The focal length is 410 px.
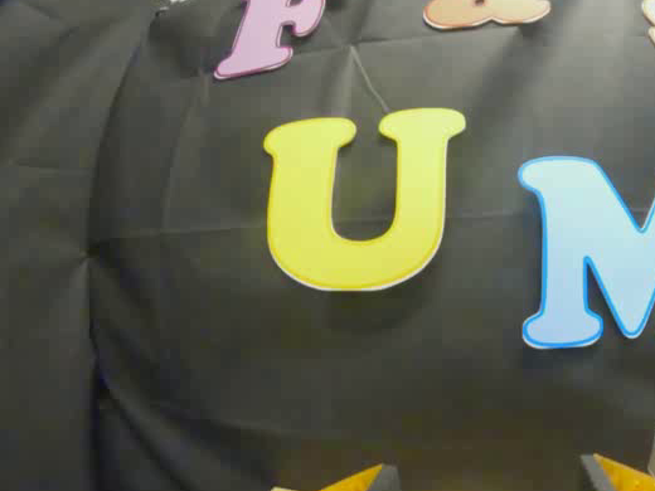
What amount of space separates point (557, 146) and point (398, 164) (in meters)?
0.262

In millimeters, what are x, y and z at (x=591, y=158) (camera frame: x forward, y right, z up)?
(534, 407, 177)

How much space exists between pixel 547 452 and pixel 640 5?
3.484ft

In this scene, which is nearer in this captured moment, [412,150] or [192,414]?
[412,150]

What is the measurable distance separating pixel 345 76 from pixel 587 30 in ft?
1.574

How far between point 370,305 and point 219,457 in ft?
1.629

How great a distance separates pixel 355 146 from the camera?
67.7 centimetres

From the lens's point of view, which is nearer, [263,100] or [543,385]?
[543,385]

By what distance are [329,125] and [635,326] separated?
25.35 inches

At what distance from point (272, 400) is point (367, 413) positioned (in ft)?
0.573

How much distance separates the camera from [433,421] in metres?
0.569

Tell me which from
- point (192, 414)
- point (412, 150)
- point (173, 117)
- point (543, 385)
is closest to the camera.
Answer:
point (543, 385)

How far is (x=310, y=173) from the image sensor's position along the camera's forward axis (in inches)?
27.19

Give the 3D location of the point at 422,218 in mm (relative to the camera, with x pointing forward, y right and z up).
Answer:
(610, 145, 48)

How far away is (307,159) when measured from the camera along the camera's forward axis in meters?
0.698

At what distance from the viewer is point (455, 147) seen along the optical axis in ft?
2.022

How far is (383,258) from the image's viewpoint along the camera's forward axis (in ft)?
2.037

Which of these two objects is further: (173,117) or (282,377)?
(173,117)

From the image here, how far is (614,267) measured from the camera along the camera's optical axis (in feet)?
1.610

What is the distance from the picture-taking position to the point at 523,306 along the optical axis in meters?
0.539

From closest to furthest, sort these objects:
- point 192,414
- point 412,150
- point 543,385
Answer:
1. point 543,385
2. point 412,150
3. point 192,414

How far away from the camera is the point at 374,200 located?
0.648 meters

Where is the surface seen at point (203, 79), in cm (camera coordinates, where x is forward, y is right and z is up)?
(85.1, -32.9, 43.1)
